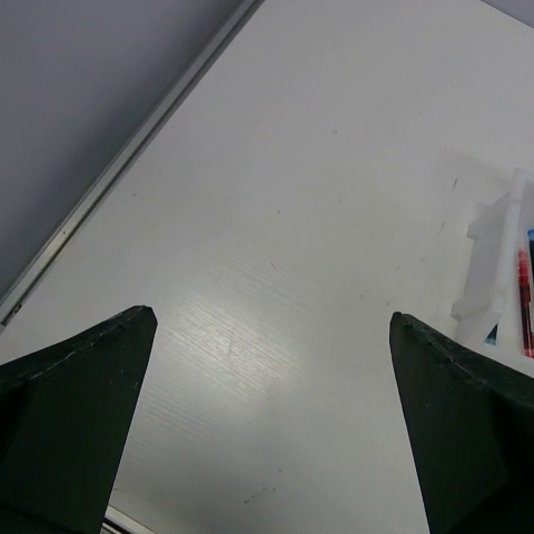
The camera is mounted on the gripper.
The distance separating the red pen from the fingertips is 37.8cm.
